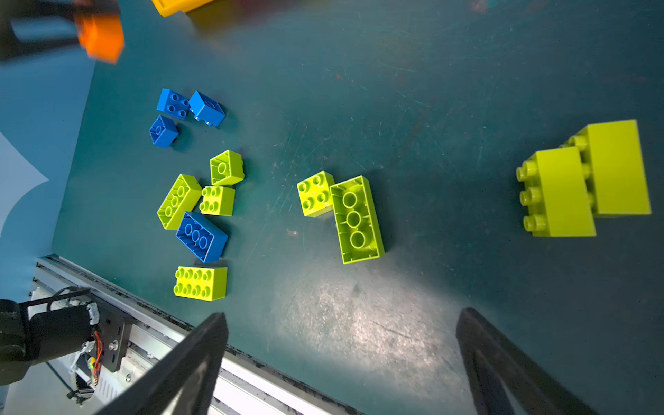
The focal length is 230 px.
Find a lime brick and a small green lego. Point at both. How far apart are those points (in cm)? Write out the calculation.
Lime brick: at (181, 201), depth: about 30.1 cm
Small green lego: at (360, 241), depth: about 19.5 cm
Gap across the image: about 22.1 cm
Depth gap = 30.1 - 19.5 = 10.6 cm
Total distance = sqrt(gap across the image^2 + depth gap^2) = sqrt(22.1^2 + 10.6^2) = 24.5 cm
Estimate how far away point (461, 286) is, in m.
0.173
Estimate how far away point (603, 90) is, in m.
0.156
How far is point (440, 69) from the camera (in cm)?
20.3
